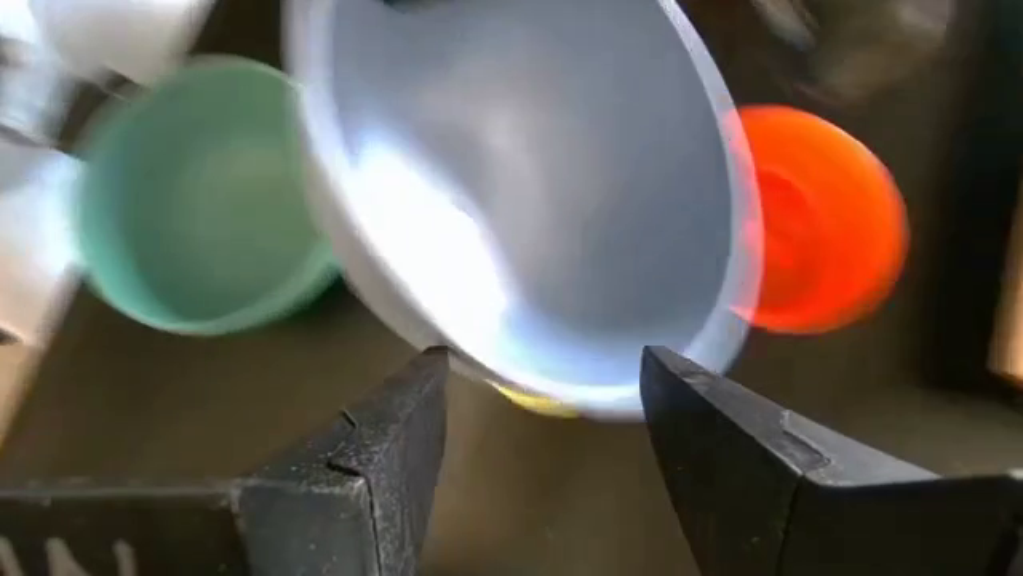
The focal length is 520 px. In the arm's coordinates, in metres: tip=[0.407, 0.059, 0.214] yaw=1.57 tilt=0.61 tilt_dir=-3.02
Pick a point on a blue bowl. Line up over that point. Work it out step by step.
Blue bowl: at (512, 192)
Going straight down, the gripper lands at: (556, 400)
Offset right in the image ~ -0.014 m
Offset up in the image ~ 0.070 m
Image right, in the arm's axes = (cos(yaw), sin(yaw)) = (cos(1.57), sin(1.57)) = (0.001, 1.000)
Image up, in the arm's axes = (-sin(yaw), cos(yaw)) = (-1.000, 0.001)
Move = offset right * image right + offset up * image up = -0.014 * (0.001, 1.000) + 0.070 * (-1.000, 0.001) = (-0.070, -0.014) m
Goal = tip + move = (0.407, 0.059) + (-0.070, -0.014) = (0.337, 0.045) m
Length of the move = sqrt((-0.070)**2 + (-0.014)**2) = 0.071 m
Lined up before moving (within 0.02 m)? 0.071 >= 0.02, so no
